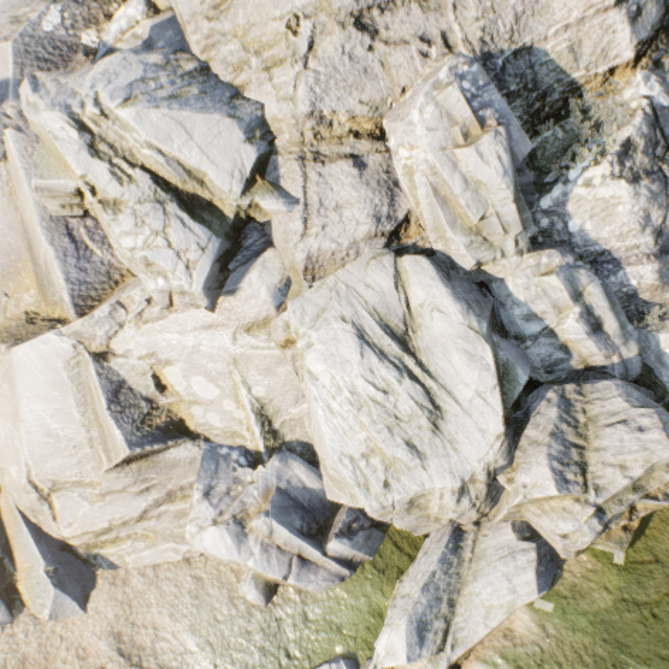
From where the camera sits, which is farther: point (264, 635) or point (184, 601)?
point (184, 601)

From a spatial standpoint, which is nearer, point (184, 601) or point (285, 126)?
point (285, 126)

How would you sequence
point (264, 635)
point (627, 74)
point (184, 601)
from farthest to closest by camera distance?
point (184, 601)
point (264, 635)
point (627, 74)

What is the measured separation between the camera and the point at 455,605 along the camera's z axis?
992 centimetres

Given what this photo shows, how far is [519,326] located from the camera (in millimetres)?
10401

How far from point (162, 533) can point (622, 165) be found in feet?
49.7

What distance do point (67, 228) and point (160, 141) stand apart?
397cm

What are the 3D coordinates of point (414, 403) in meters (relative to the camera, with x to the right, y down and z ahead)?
(1.83, 1.58, 9.99)

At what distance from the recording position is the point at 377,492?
10296mm

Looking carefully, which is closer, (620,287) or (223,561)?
(620,287)

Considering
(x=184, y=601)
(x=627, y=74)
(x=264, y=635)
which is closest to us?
(x=627, y=74)

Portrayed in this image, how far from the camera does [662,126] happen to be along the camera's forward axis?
9830 millimetres

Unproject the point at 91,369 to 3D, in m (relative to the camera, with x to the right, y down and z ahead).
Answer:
(-6.51, 1.02, 12.79)

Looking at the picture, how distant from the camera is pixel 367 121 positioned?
10814 mm

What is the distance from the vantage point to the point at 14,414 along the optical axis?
1340 centimetres

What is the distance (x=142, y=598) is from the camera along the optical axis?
1300 centimetres

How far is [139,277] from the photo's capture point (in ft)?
40.2

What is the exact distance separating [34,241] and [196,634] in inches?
451

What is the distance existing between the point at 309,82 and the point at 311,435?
8.36 m

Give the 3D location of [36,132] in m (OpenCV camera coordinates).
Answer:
(-7.49, -5.01, 12.75)

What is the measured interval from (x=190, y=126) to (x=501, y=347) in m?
8.47

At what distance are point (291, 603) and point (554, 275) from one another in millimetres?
10615

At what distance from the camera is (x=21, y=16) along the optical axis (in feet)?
42.6
